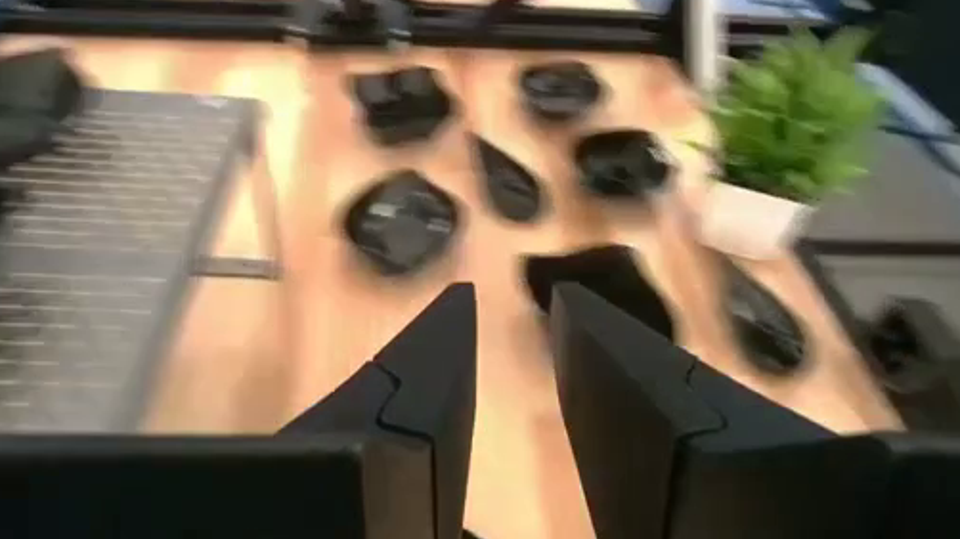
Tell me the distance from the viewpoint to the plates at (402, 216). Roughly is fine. The camera is 44 cm from the plates at (402, 216).
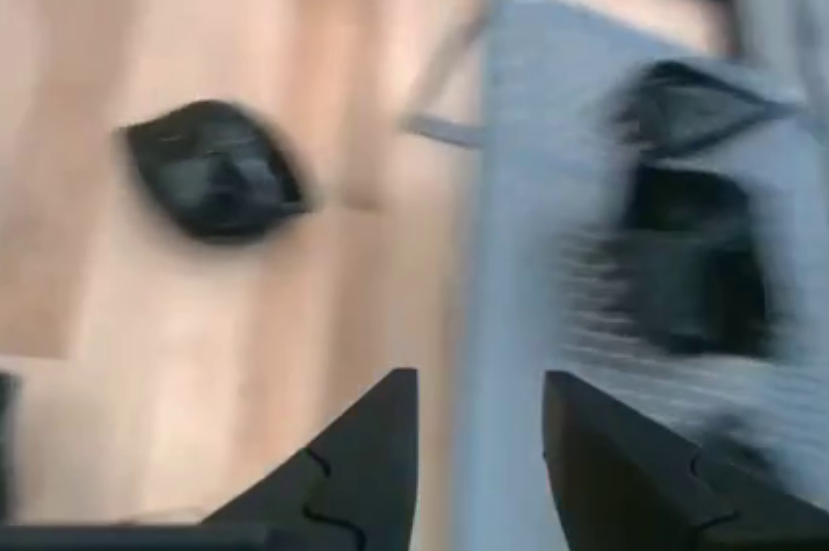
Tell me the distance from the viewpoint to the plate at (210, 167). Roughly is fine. The camera is 36 cm from the plate at (210, 167).
